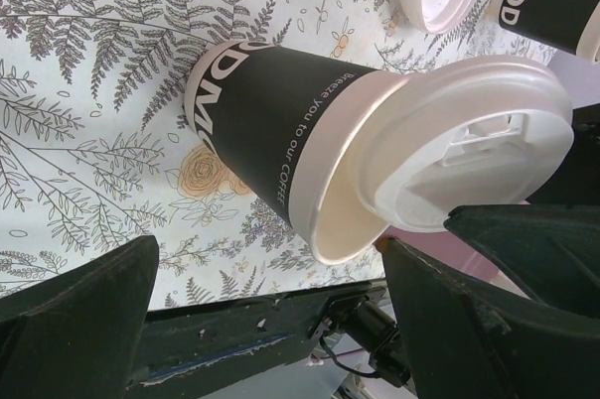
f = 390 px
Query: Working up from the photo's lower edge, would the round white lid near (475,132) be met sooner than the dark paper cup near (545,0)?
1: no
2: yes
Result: 2
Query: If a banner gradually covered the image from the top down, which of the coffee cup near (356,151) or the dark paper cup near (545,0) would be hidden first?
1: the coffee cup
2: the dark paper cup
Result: 2
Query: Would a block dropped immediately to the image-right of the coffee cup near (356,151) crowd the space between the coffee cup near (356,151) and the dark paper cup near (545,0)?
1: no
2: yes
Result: 2
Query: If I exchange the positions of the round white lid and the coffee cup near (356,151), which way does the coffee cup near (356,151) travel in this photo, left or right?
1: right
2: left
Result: 1
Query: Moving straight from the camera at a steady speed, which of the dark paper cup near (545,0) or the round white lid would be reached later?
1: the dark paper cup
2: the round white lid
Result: 1
